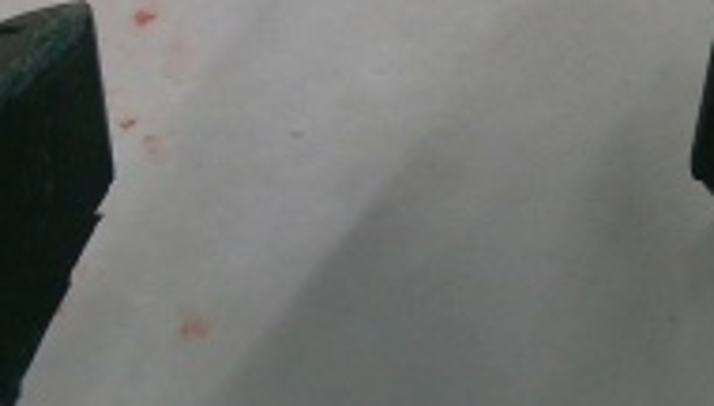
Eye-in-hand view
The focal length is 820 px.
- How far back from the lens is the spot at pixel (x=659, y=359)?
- Approximately 4.2 inches.
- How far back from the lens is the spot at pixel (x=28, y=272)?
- Approximately 3.3 inches.
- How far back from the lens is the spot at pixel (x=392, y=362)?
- Approximately 4.6 inches.
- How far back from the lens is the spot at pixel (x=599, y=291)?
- Approximately 4.4 inches.
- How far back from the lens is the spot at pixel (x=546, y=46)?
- Approximately 4.8 inches.
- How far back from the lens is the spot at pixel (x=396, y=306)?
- Approximately 4.7 inches.
